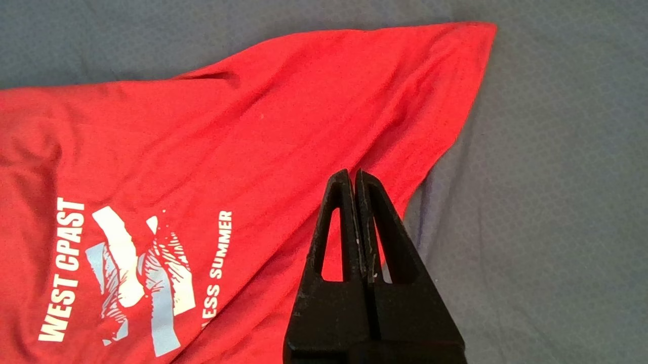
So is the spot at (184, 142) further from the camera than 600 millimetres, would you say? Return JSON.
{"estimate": false}
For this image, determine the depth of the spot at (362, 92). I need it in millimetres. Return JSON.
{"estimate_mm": 282}
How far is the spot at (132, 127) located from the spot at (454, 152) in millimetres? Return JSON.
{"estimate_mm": 282}
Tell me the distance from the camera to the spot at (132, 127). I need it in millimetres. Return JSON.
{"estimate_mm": 287}
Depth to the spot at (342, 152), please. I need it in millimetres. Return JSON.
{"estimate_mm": 284}
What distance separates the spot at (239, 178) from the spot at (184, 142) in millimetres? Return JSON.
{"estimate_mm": 59}
